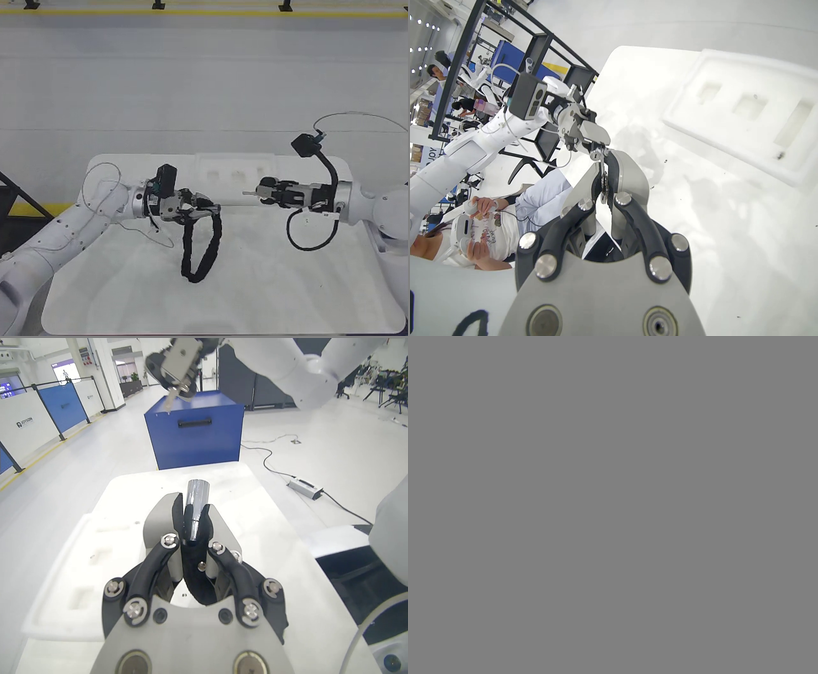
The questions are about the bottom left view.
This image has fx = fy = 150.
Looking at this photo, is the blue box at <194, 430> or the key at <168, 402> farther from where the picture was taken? the blue box
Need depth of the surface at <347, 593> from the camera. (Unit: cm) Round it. roughly 53 cm
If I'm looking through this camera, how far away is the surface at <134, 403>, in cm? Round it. roughly 568 cm
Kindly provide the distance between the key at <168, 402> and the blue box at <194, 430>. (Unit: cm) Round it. roughly 55 cm
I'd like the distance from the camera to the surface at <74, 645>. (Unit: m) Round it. roughly 0.24 m
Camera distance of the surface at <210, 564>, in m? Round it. roughly 0.09 m
